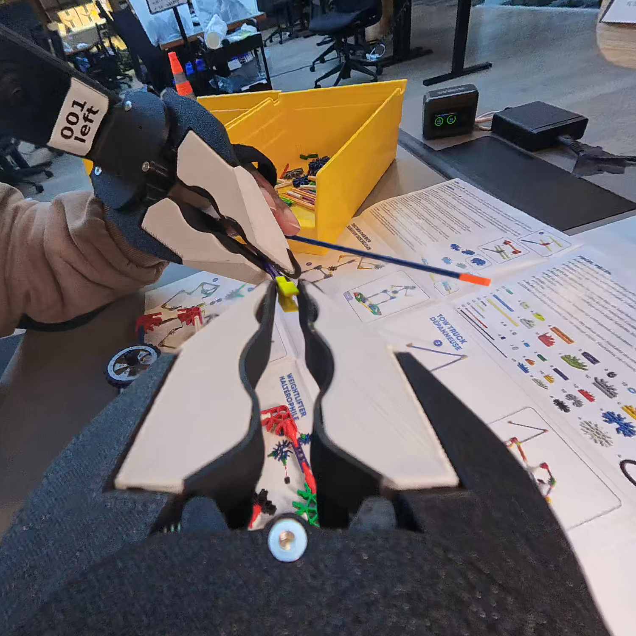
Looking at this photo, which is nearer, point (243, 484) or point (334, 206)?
point (243, 484)

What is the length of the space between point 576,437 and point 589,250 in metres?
0.196

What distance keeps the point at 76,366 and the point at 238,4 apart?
2.877 meters

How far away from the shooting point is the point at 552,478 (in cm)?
21.3

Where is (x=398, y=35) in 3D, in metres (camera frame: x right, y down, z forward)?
(0.804, -2.867, 3.558)

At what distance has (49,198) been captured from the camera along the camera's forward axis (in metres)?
2.832

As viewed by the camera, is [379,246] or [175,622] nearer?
[175,622]

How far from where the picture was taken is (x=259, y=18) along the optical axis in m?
2.264

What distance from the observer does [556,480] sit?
0.212 metres

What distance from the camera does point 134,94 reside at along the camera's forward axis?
0.198 m

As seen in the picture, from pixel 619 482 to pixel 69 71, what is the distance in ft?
1.219

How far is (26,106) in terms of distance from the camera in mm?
158

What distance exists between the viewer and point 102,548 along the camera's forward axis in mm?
51

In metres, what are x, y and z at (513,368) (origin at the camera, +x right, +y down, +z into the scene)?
(0.143, 0.037, 0.265)

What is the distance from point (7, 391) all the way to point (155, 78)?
318.2 centimetres

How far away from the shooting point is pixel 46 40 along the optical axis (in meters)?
3.356

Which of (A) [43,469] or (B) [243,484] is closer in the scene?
(B) [243,484]

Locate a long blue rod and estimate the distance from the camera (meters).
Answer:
[378, 257], 0.246 meters

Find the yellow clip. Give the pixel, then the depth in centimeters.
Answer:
(286, 291), 15.3 centimeters
